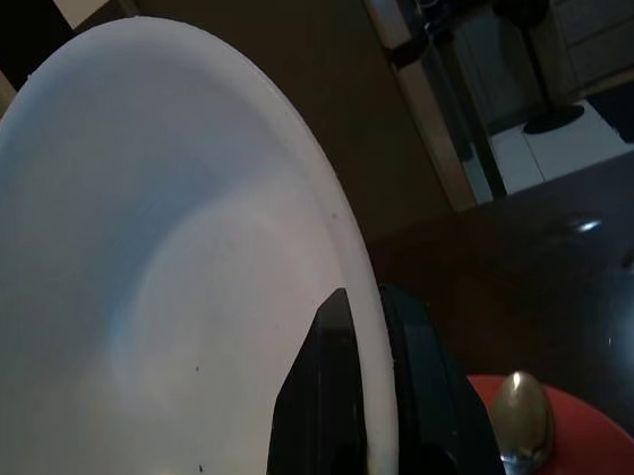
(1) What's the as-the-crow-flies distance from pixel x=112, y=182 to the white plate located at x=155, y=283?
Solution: 1.3 in
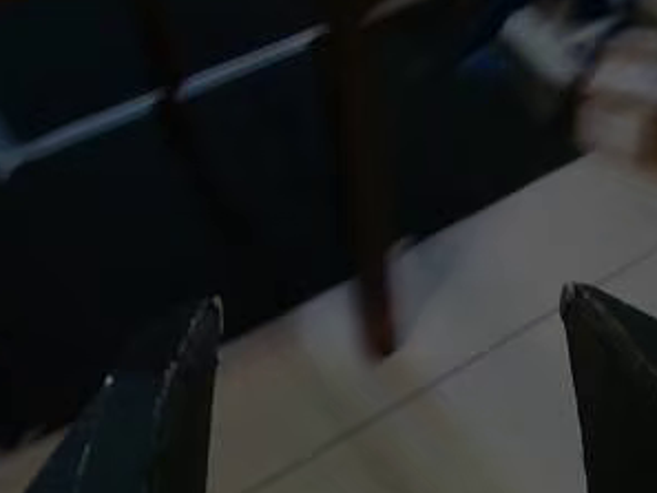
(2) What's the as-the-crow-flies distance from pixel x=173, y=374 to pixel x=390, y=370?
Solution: 41.6 in
